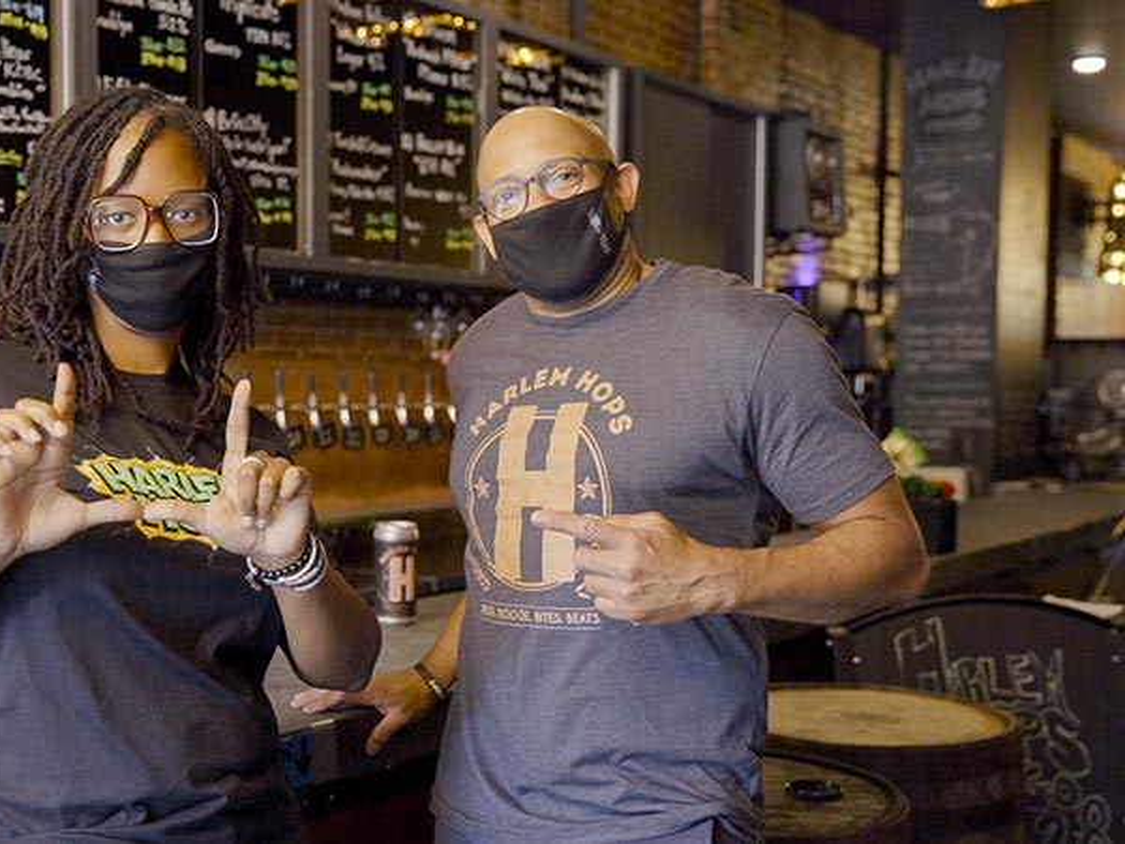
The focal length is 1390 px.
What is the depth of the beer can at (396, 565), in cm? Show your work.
Opposite edges: (396, 519), (396, 625)
Physical size: about 20.1 cm
Apparent size = 625 - 519 = 106 px
Depth = focal length * physical size / apparent size = 1390 * 20.1 / 106 = 263.6 cm
